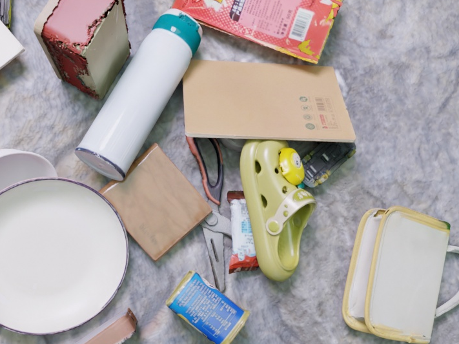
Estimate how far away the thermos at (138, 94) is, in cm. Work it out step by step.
Edges: (191, 16), (95, 171)
Physical size across the line of sight: about 22.4 cm
Apparent size = sqrt((191 - 95)^2 + (171 - 16)^2) = 182 px
Focal length: about 590 px
Depth = focal length * physical size / apparent size = 590 * 22.4 / 182 = 72.6 cm
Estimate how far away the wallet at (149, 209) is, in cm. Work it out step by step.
Edges: (131, 166), (188, 233)
Physical size across the line of sight: about 11.0 cm
Apparent size = sqrt((188 - 131)^2 + (233 - 166)^2) = 88 px
Depth = focal length * physical size / apparent size = 590 * 11.0 / 88 = 73.8 cm
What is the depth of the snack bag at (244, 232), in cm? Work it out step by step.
Edges: (242, 191), (243, 270)
Physical size across the line of sight: about 10.0 cm
Apparent size = sqrt((243 - 242)^2 + (270 - 191)^2) = 79 px
Depth = focal length * physical size / apparent size = 590 * 10.0 / 79 = 74.7 cm
